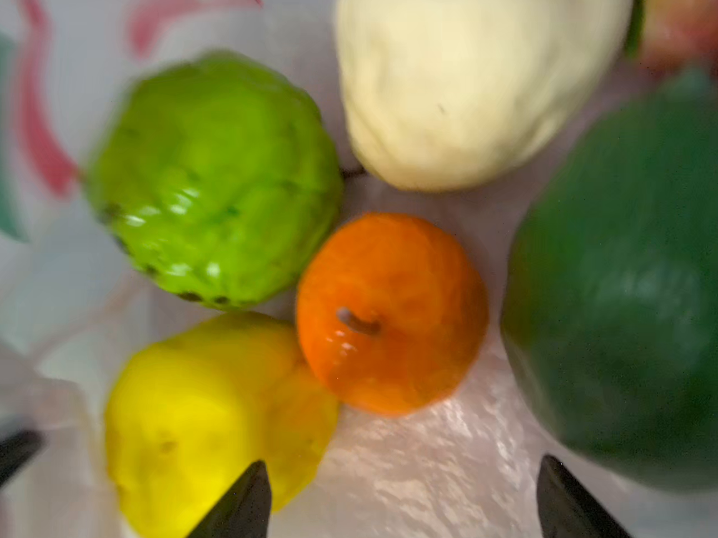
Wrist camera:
Which direction, right or left, would a camera pan that heads toward the yellow lemon at (213, 422)?

left

Rejecting the object shown lower in the frame, which of the orange tangerine at (392, 313) or the yellow lemon at (213, 422) would be chosen?

the orange tangerine

To crop the orange tangerine at (392, 313) out of this picture while leaving the yellow lemon at (213, 422) in, which edge, right or left, should the crop come from?

right

In pixel coordinates where y counts downward from the top row, which of the yellow lemon at (213, 422) or the orange tangerine at (392, 313) has the larger y value?

the yellow lemon

